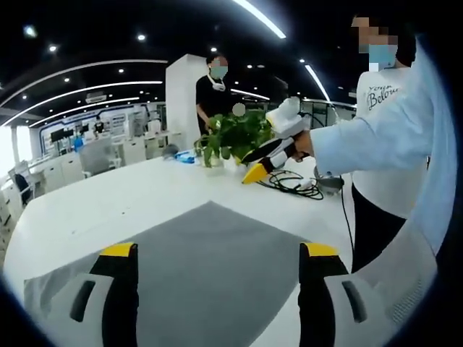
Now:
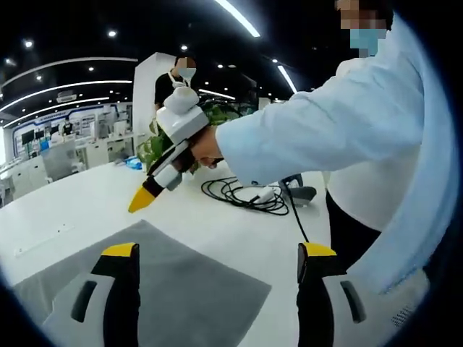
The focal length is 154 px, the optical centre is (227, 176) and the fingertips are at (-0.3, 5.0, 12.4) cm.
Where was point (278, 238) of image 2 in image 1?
[318, 215]
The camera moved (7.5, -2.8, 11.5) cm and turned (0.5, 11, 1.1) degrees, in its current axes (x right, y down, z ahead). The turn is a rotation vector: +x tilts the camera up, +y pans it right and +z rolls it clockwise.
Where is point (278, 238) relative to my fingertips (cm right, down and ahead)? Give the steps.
In image 1: (318, 215)
Lens distortion: large, but it has little effect on this depth
Corrected for the turn = (318, 215) rotated by (-0.5, -11, -1.1) degrees = (283, 212)
Disparity in y = 212 - 238 = -26 px
Pixels from centre = 212 - 176 = 36 px
Depth = (focal length × move down - pixels from centre × move ahead) / disparity = (154 × (-2.8) - 36 × 11.5) / (-26) = (-431.2 - 414) / (-26) = -845.2 / (-26) = 32.5 cm
Right of the camera ≈ 12.1 cm
Down from the camera ≈ 14.4 cm
Offset = (right, down, depth) - fingertips = (12.1, 14.4, 32.5) - (-0.3, 5.0, 12.4) = (12.4, 9.4, 20.1) cm
If I closed now, would that point be between the fingertips? no
